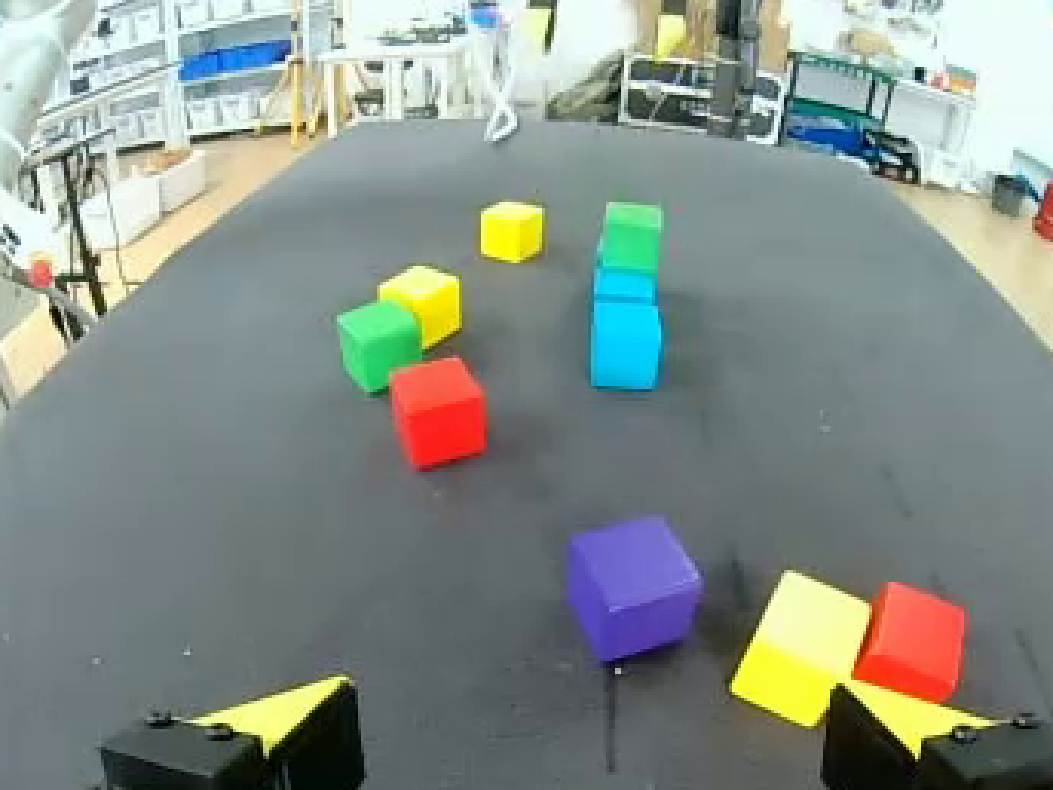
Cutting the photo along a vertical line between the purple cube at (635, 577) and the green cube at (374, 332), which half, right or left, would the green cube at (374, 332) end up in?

left

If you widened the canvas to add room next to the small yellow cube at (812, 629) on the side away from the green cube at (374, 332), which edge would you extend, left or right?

right

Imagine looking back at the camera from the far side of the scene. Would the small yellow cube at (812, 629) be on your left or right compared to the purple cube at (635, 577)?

left

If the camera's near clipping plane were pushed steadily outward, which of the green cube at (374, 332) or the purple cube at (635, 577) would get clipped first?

the purple cube

